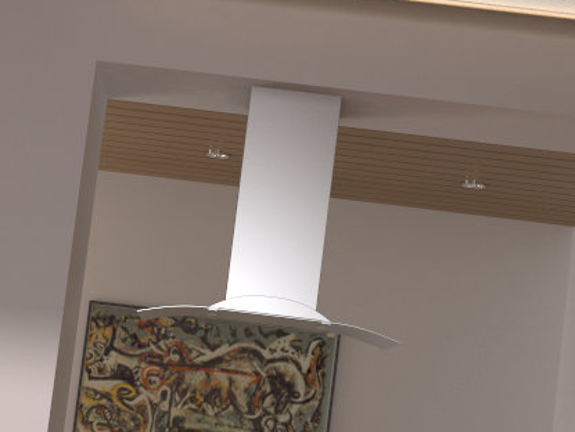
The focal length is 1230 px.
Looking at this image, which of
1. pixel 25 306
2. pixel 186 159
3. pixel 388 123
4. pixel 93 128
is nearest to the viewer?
pixel 25 306

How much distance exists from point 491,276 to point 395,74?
3091 mm

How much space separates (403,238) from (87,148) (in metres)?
3.17

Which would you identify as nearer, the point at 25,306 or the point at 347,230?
the point at 25,306

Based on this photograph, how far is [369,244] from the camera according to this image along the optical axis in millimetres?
6305

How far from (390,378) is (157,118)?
6.46 feet

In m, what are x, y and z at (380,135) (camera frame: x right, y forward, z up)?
(0.36, 4.95, 0.31)

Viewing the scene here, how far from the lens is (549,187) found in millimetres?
5563

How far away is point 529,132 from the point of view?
3.62 m

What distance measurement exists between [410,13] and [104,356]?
3180 mm

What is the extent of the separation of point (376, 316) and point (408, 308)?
0.17 meters

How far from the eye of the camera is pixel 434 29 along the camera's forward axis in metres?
3.42

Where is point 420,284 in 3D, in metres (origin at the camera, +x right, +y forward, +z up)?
(0.67, 6.29, -0.35)

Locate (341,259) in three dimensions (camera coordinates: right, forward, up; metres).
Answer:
(0.27, 6.28, -0.22)

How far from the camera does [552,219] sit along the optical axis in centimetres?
627

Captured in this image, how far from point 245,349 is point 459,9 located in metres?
3.03

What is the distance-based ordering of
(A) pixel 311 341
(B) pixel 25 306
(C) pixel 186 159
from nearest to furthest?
(B) pixel 25 306 < (C) pixel 186 159 < (A) pixel 311 341

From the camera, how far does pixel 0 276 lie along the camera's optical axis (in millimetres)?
3231

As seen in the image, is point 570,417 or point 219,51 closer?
point 219,51

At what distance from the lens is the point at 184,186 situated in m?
6.29

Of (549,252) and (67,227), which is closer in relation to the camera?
(67,227)

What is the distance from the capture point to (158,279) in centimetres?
620

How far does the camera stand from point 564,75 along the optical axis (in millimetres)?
3428
